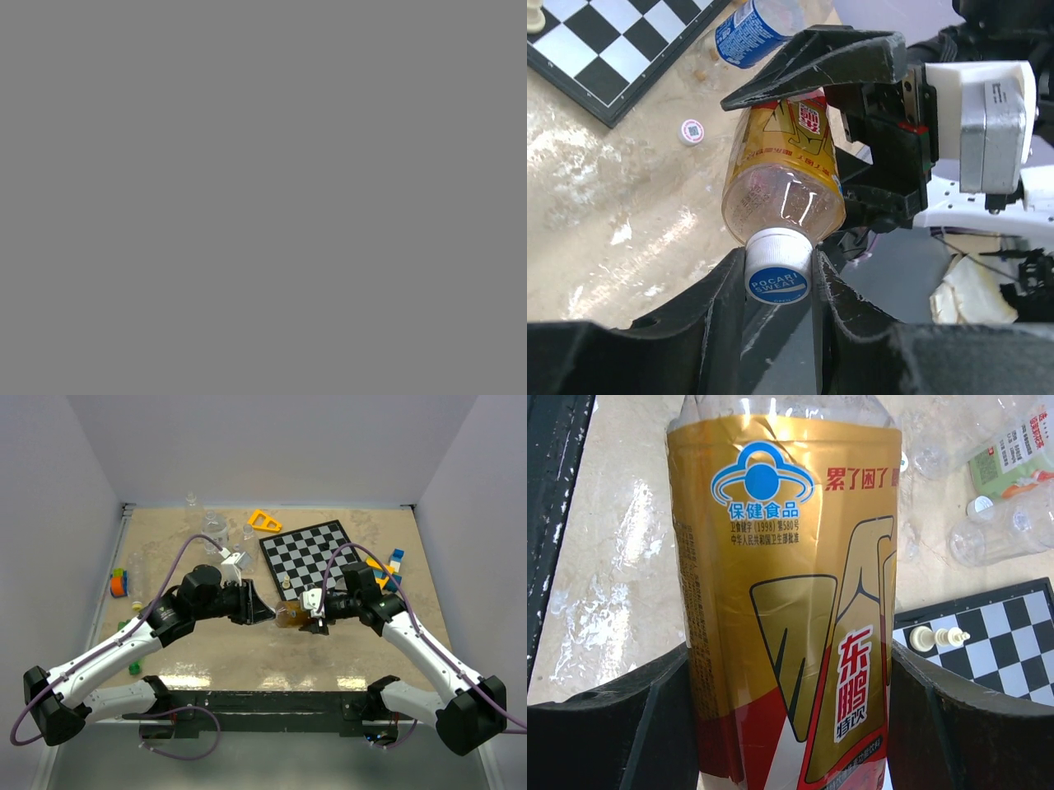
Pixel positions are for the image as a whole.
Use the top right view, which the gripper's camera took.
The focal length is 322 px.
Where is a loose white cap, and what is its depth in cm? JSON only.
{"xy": [691, 132], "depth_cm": 37.7}
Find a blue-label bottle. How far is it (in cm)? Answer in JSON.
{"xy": [753, 29], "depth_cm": 30.6}
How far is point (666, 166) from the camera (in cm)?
36.2
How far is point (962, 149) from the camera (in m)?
0.137
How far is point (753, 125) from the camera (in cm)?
19.0
